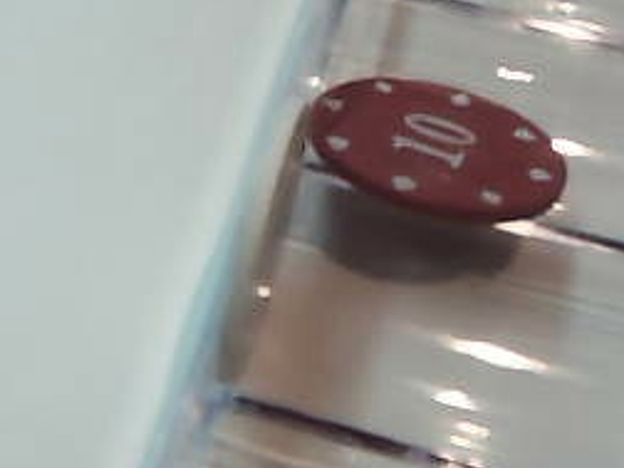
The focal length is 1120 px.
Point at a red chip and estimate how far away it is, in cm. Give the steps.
Location: (442, 152)
Opposite edges: (310, 117), (565, 181)
Span in pixels = √((565 - 310)² + (181 - 117)²) = 263 px
Real span ≈ 3.8 cm
Distance from the camera = focal length × real span / span in pixels = 1120 × 3.8 / 263 = 16.2 cm
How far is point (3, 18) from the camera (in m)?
0.20
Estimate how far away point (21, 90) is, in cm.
18.7
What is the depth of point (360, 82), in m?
0.18
